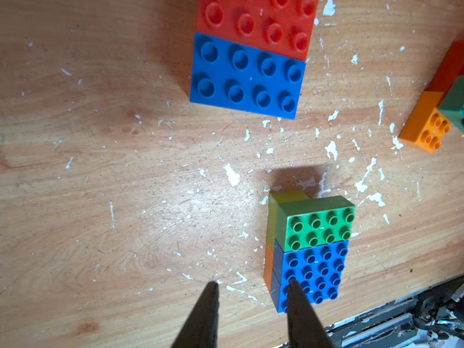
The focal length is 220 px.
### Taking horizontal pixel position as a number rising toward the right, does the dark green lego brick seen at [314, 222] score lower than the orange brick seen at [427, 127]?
yes

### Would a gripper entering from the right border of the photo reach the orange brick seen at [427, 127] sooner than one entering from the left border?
yes

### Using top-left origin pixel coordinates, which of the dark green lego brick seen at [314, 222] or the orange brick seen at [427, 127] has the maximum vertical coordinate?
the dark green lego brick

